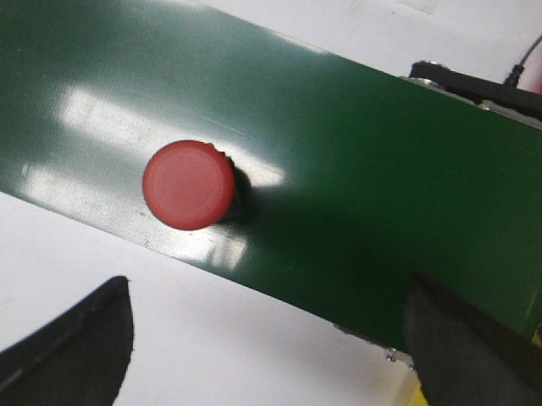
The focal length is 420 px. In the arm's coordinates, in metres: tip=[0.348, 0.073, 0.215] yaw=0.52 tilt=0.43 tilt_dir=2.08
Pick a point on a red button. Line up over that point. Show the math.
Red button: at (189, 183)
Going straight down, the gripper lands at: (276, 264)
Gap right in the picture ≈ -0.029 m
Gap up in the picture ≈ 0.037 m
Picture right, in the arm's axes = (cos(yaw), sin(yaw)) = (cos(0.52), sin(0.52)) = (0.868, 0.497)
Picture up, in the arm's axes = (-sin(yaw), cos(yaw)) = (-0.497, 0.868)
Move = gap right × picture right + gap up × picture up = -0.029 × (0.868, 0.497) + 0.037 × (-0.497, 0.868) = (-0.044, 0.018) m
Target = tip + move = (0.348, 0.073) + (-0.044, 0.018) = (0.304, 0.091) m
Length of the move = √((-0.044)² + 0.018²) = 0.048 m
Already lined up (within 0.02 m)? 0.048 ≥ 0.02, so no
